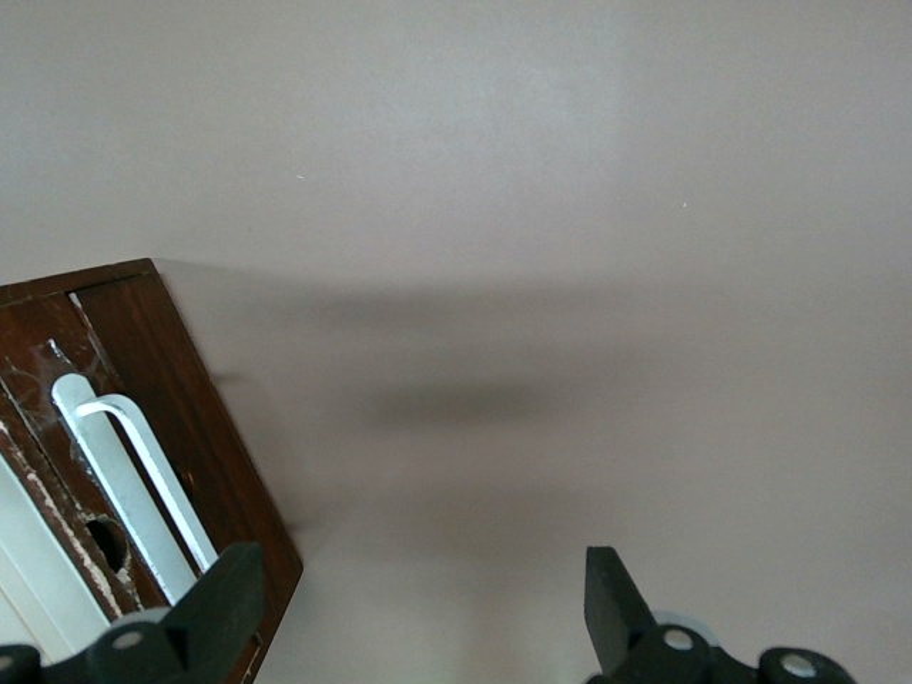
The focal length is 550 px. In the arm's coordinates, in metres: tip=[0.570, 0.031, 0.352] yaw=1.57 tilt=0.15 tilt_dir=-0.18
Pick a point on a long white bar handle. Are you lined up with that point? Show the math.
Long white bar handle: pixel (133, 478)
Where the gripper would land: (454, 289)
Offset right in the image ≈ -0.224 m
Offset up in the image ≈ -0.103 m
Image right, in the arm's axes = (cos(yaw), sin(yaw)) = (cos(1.57), sin(1.57)) = (0.001, 1.000)
Image up, in the arm's axes = (-sin(yaw), cos(yaw)) = (-1.000, 0.001)
Move = offset right × image right + offset up × image up = -0.224 × (0.001, 1.000) + (-0.103) × (-1.000, 0.001) = (0.103, -0.224) m
Goal = tip + move = (0.570, 0.031) + (0.103, -0.224) = (0.673, -0.193) m
Length of the move = √(0.103² + (-0.224)²) = 0.247 m
Lined up (within 0.02 m)? 0.247 ≥ 0.02, so no
